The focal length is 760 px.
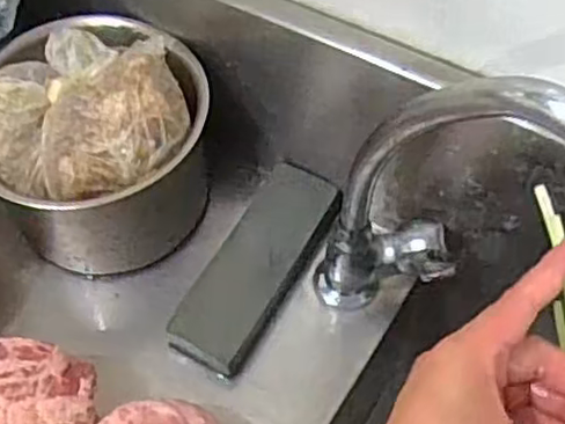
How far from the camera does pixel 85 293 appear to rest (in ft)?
1.673

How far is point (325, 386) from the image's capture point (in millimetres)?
478

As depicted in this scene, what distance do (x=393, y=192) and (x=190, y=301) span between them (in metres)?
0.154

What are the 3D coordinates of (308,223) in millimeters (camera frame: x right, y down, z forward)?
(18, 8, 518)

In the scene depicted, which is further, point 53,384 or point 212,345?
point 212,345

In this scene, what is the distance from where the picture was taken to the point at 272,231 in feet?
1.687

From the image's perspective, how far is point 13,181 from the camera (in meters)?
0.462

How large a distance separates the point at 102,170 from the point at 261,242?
0.123 metres

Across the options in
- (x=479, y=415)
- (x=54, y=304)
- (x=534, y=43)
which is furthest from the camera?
(x=54, y=304)

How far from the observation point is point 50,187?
0.449 metres

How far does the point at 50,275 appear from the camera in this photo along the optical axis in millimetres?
509

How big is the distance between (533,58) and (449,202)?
107 millimetres

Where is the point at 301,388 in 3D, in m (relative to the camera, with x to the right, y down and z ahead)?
(0.012, 0.112, 0.480)

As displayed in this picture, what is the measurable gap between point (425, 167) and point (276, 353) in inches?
6.15

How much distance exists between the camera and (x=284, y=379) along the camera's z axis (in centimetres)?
48.8

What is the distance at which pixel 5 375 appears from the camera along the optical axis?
0.404 meters

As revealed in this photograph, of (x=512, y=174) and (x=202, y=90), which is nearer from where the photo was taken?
(x=512, y=174)

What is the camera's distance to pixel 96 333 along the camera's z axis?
19.47 inches

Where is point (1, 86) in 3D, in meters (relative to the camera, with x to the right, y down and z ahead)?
(-0.170, -0.076, 0.450)

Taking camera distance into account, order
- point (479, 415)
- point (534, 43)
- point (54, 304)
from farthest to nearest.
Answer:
1. point (54, 304)
2. point (534, 43)
3. point (479, 415)

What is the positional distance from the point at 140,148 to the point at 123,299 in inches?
4.79

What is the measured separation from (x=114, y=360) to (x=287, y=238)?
0.459ft

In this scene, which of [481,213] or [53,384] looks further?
[481,213]
